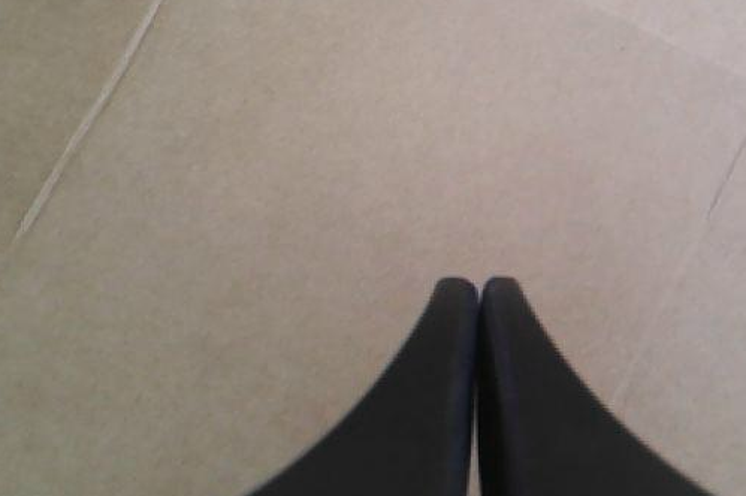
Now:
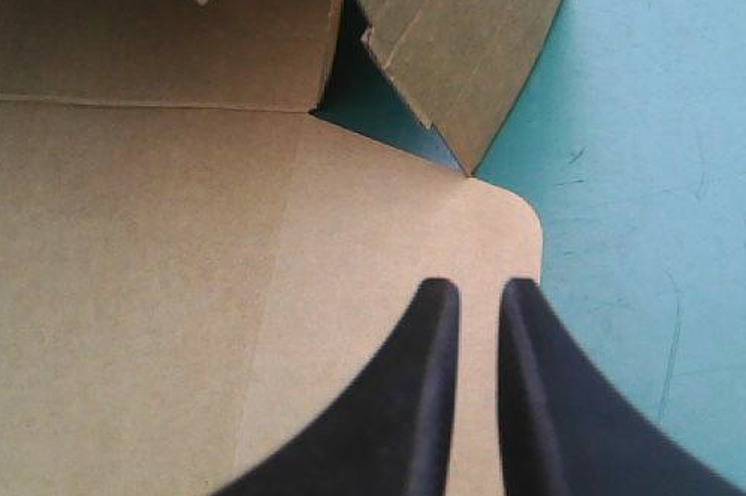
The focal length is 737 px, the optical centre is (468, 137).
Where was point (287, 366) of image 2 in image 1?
out of view
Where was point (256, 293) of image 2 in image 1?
out of view
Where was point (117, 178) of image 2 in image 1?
[200, 427]
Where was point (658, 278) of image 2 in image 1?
out of view
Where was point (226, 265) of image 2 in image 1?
out of view
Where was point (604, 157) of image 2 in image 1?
out of view
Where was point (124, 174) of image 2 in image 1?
[210, 424]
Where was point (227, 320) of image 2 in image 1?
out of view
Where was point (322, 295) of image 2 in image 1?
out of view
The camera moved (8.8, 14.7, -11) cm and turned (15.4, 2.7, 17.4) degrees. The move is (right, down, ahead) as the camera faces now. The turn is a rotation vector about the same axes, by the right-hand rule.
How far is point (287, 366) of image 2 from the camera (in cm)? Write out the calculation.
Same point in image 1: out of view, so can't triangulate
Depth ≈ 26.1 cm
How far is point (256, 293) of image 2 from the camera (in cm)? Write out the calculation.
Same point in image 1: out of view, so can't triangulate
Depth ≈ 27.2 cm
